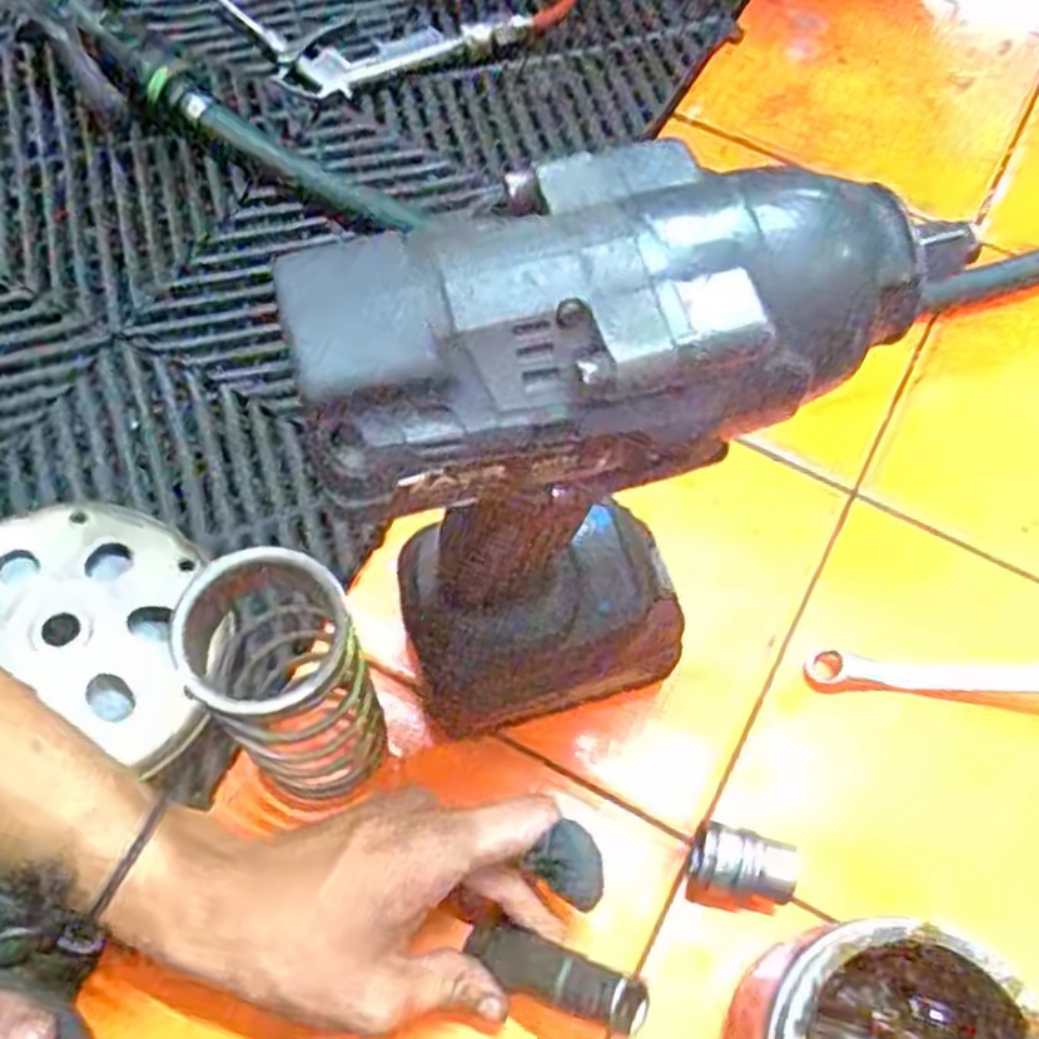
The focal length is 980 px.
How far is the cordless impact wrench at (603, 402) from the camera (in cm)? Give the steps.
Edge pixels: (317, 472), (976, 242)
Actual size parallel to the image plane ≈ 23.2 cm
Apparent size = √((976 - 317)² + (472 - 242)²) = 698 px
Depth = focal length × actual size / apparent size = 980 × 23.2 / 698 = 32.6 cm
